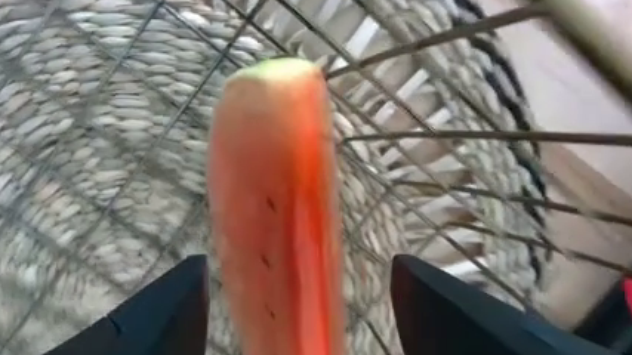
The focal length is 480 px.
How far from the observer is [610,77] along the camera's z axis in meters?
0.211

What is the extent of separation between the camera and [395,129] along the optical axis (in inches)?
7.97

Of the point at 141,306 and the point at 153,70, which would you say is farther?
the point at 153,70

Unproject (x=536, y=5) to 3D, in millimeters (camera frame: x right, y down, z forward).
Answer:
(85, -67, 200)

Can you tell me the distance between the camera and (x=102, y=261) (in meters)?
0.196

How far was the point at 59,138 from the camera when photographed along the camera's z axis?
0.183 m

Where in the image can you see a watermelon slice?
[277, 232]

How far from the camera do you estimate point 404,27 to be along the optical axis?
7.61 inches

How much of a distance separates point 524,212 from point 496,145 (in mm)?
33

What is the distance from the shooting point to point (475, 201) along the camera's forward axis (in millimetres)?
215

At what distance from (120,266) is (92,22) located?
0.323 ft

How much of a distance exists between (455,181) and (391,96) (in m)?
0.046

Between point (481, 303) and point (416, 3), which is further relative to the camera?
point (416, 3)

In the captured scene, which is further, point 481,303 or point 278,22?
point 278,22

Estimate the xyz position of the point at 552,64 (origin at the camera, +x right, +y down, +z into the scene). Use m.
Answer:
(0.094, -0.045, 0.206)

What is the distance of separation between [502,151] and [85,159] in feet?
0.563

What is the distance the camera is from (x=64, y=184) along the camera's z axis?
187 millimetres

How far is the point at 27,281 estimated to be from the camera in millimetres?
194
